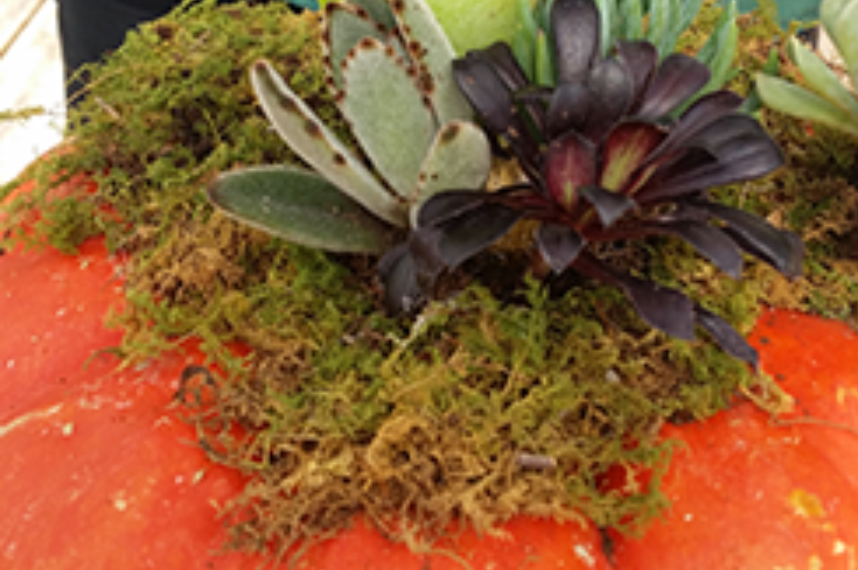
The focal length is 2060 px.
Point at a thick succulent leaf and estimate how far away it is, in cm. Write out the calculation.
Pixel: (299, 208)
Edges: (215, 180), (390, 239)
Size in pixels = sqrt((390 - 215)^2 + (239 - 180)^2) = 185 px
Actual size: about 6.0 cm
Depth = focal length * actual size / size in pixels = 2060 * 6.0 / 185 = 66.8 cm
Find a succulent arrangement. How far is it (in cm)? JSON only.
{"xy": [478, 103], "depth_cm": 63.0}
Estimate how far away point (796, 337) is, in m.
0.703
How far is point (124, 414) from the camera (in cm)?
67.4
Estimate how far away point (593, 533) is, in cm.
64.5
